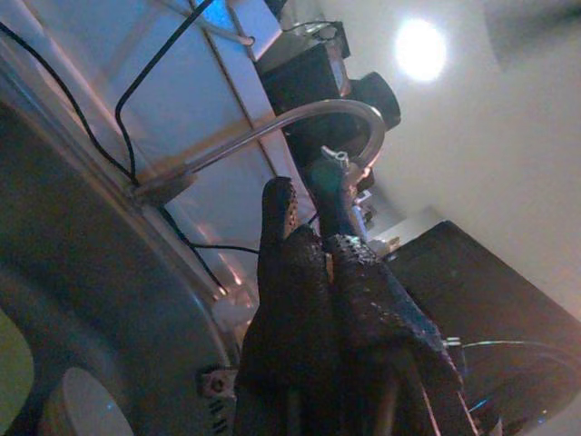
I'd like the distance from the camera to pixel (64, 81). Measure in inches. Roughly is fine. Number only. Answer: 16
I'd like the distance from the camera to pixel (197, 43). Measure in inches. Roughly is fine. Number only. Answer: 17
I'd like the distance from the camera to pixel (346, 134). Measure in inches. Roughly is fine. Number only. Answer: 26
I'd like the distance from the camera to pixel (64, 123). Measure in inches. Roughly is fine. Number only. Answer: 16
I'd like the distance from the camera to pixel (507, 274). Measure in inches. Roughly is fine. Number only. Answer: 22
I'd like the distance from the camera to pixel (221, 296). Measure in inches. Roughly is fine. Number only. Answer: 24
